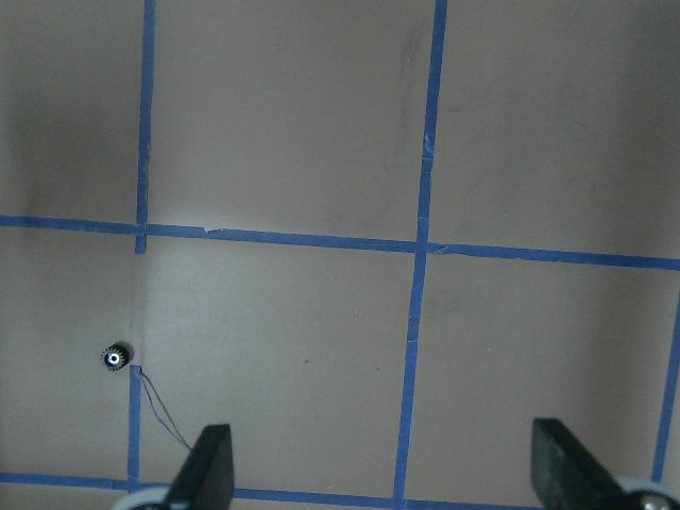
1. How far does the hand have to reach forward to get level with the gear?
Roughly 27.2cm.
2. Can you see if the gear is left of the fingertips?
Yes.
